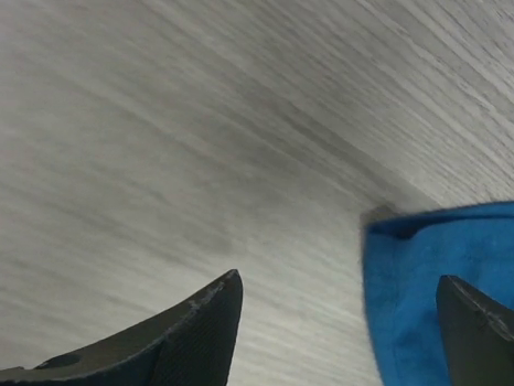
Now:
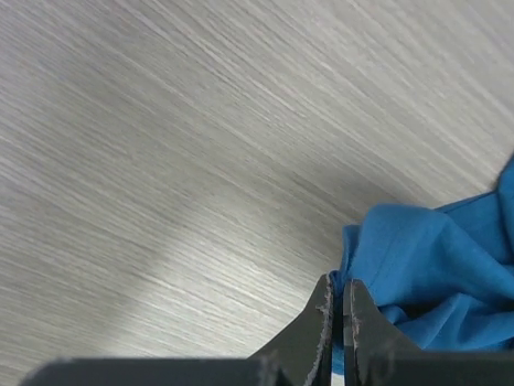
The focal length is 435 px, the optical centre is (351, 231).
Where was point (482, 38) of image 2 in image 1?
out of view
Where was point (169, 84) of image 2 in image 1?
out of view
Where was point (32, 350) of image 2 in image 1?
out of view
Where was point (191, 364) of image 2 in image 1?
on the gripper
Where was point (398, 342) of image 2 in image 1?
on the gripper
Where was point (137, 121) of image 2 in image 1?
out of view
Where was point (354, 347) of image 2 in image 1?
on the gripper
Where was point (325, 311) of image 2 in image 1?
on the gripper
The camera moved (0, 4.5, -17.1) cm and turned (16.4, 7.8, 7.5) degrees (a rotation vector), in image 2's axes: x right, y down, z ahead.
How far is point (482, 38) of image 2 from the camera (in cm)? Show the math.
Match in image 1: out of view, so can't triangulate
Estimated depth ~ 35.3 cm
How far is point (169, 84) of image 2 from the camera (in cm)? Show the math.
Match in image 1: out of view, so can't triangulate
Estimated depth ~ 27.1 cm
